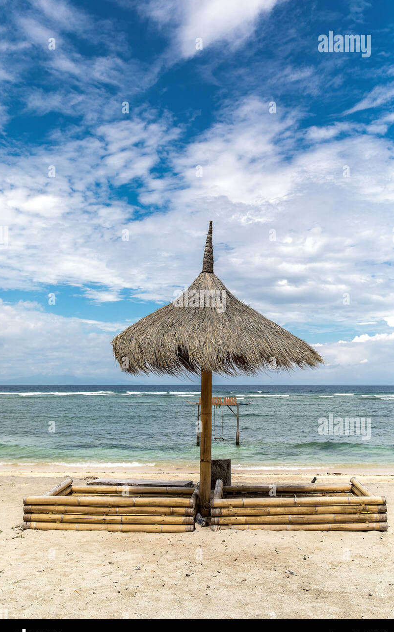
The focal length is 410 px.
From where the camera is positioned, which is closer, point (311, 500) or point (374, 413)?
point (311, 500)

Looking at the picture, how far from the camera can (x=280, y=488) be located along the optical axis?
6.56 m

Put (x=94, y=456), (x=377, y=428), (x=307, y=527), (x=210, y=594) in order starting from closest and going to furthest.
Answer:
(x=210, y=594)
(x=307, y=527)
(x=94, y=456)
(x=377, y=428)

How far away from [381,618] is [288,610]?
797 mm

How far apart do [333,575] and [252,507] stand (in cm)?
146

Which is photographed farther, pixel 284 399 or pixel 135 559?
pixel 284 399

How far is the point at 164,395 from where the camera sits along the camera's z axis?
64028 millimetres

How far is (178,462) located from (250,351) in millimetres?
10375

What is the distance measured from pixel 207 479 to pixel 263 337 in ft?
7.47

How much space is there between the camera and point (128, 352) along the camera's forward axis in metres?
5.86

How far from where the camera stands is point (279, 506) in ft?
18.9

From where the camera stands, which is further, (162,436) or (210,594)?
(162,436)

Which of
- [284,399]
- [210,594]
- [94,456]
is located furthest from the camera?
[284,399]

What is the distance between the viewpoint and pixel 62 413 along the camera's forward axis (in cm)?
3523

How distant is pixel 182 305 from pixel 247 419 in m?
26.1

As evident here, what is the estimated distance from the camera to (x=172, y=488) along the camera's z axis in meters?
6.53

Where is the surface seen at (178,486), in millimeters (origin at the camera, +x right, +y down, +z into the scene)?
(-302, 2846, 6874)

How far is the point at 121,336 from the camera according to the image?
6.16 metres

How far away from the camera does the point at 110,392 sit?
3017 inches

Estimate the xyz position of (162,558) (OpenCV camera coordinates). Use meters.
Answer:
(-0.41, 2.87, 4.87)

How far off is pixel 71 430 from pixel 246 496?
2015 cm

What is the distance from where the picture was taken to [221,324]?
18.8ft

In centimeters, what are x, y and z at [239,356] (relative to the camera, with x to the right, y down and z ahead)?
(60, 59, 588)
